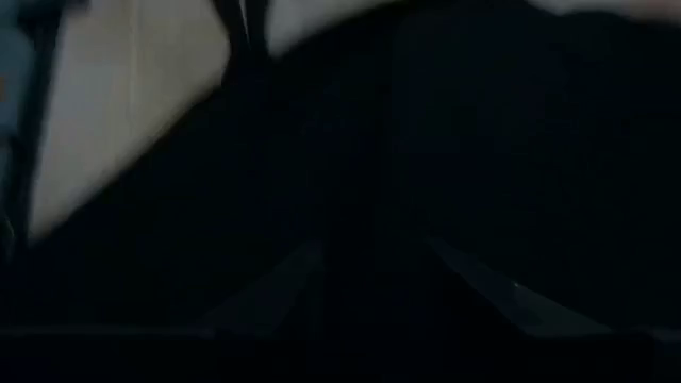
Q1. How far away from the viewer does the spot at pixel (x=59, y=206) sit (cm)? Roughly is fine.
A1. About 20 centimetres from the camera.

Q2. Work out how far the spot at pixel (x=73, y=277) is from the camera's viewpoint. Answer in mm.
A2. 179 millimetres from the camera.

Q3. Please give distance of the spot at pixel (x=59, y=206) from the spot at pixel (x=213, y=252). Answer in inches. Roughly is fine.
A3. roughly 4 inches

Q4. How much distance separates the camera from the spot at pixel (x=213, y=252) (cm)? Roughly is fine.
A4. Maybe 18 centimetres.

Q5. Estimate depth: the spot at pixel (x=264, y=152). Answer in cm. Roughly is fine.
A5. It's roughly 21 centimetres from the lens.

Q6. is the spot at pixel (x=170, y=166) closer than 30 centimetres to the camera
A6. yep

